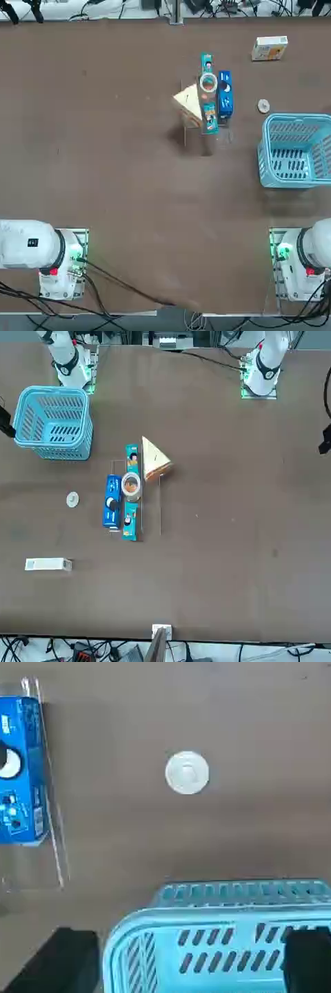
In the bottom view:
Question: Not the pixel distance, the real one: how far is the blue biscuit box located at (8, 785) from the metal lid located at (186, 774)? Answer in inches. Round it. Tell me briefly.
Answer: Looks like 9 in.

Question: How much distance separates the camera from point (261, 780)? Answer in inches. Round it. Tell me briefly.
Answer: Its depth is about 23 in.

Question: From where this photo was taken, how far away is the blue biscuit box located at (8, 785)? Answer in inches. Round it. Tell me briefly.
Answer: Looks like 22 in.

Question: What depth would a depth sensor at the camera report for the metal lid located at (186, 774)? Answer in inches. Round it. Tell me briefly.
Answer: Somewhere near 24 in.

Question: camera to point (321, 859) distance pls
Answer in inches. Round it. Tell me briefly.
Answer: 24 in.

